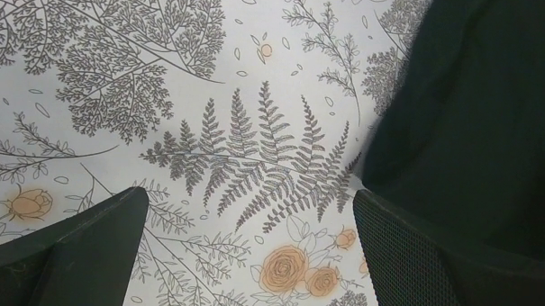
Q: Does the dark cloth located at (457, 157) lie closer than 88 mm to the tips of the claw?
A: no
